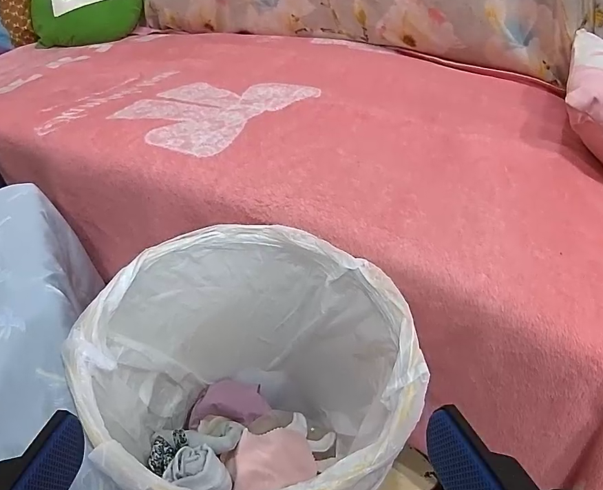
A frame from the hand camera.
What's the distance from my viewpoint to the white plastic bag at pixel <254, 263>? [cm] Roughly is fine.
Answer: The z-distance from the camera to the white plastic bag at pixel <254, 263> is 39 centimeters.
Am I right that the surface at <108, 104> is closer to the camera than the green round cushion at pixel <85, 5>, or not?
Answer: Yes.
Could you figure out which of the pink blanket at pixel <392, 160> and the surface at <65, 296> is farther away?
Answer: Given the pink blanket at pixel <392, 160> and the surface at <65, 296>, the farther one from the lens is the pink blanket at pixel <392, 160>.
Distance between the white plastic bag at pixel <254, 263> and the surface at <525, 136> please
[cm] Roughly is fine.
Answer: The 3D distance between the white plastic bag at pixel <254, 263> and the surface at <525, 136> comes to 43 centimeters.
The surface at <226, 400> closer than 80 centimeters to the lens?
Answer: Yes.
